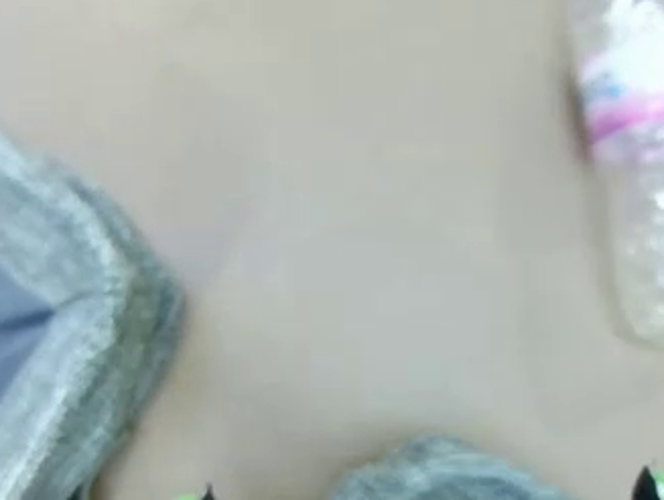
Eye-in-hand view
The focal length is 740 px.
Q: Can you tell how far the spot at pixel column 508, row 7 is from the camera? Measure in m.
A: 0.281 m
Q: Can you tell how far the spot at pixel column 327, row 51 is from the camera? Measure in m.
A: 0.273 m
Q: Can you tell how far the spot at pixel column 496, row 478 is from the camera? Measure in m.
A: 0.176 m
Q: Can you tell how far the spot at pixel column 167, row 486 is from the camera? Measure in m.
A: 0.239 m
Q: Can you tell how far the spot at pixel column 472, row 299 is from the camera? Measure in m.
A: 0.257 m
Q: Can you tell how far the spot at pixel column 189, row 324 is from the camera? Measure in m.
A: 0.251 m
